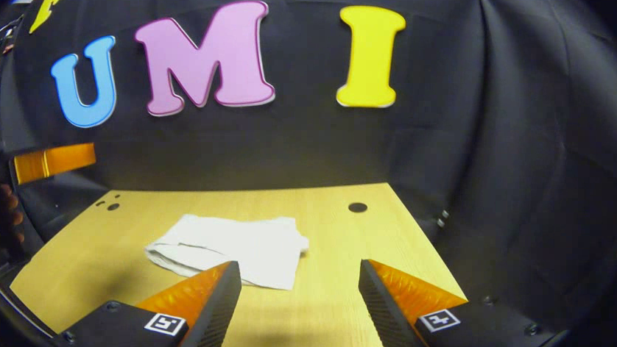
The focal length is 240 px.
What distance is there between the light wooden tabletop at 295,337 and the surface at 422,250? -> 33.7 cm
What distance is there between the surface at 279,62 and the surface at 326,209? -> 45.0 cm
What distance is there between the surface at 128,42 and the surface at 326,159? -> 68.2 cm
